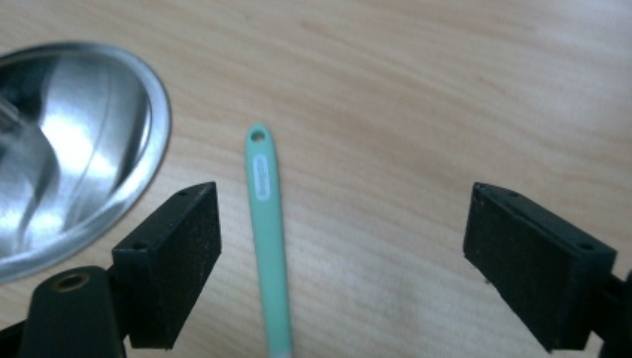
closer one (pixel (209, 72), pixel (421, 191)) ... pixel (421, 191)
depth at pixel (543, 81) (m) ... 0.191
lens-to-pixel (576, 102) distance (m) ... 0.184
pixel (60, 64) distance to camera (m) ... 0.195
